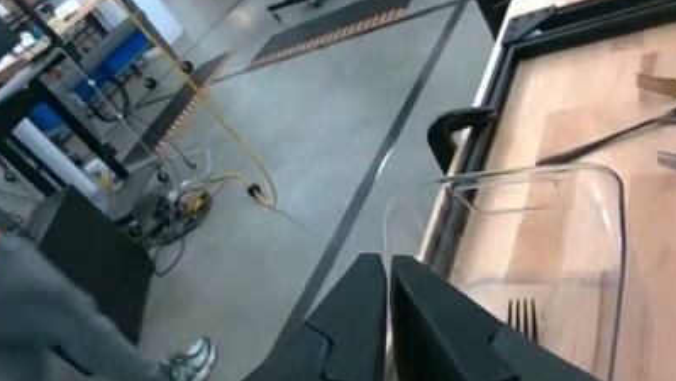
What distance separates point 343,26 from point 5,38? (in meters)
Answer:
about 2.05 meters
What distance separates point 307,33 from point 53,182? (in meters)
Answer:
about 2.06 meters
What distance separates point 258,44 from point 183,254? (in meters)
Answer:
about 2.44 meters
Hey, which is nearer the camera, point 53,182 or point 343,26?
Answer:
point 53,182
